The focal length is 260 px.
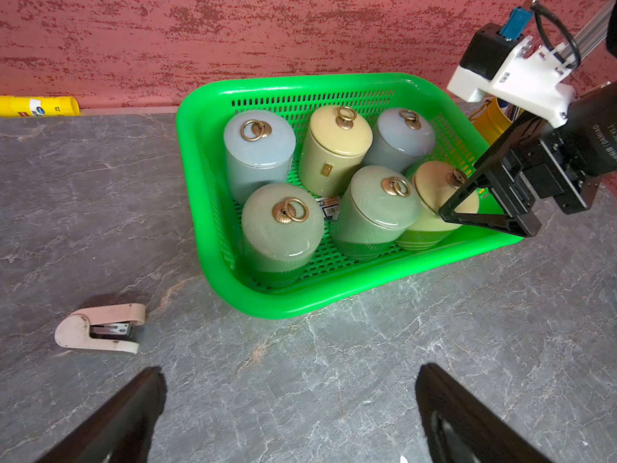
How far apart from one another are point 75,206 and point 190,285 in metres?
0.17

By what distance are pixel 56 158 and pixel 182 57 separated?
0.699ft

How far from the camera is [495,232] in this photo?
29.6cm

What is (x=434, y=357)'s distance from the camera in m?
0.32

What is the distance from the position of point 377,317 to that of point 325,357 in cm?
8.0

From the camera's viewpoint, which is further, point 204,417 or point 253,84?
point 253,84

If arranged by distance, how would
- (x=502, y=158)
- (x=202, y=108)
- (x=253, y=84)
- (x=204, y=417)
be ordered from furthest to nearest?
(x=253, y=84) > (x=202, y=108) > (x=204, y=417) > (x=502, y=158)

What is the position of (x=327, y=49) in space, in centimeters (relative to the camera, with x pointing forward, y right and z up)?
(43.5, 2.9, 28.1)

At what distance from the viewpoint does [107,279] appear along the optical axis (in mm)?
268

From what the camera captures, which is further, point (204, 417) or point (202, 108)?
point (202, 108)

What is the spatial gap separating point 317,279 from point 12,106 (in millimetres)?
470

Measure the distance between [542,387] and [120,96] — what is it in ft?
2.23

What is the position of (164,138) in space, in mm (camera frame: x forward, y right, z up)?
(369, -210, 127)

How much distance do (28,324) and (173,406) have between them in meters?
0.16

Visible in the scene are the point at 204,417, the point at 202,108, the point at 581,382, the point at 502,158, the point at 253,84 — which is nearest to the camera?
the point at 502,158

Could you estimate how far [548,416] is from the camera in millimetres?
319

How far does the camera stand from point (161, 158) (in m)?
0.35

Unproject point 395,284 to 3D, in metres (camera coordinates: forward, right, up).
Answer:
(0.349, 0.111, -0.064)

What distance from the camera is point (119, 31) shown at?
0.32m

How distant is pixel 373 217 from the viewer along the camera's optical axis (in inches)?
10.79

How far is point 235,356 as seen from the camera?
26.6 centimetres

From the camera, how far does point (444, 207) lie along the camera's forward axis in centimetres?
28.5

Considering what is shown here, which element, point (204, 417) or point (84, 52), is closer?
point (204, 417)
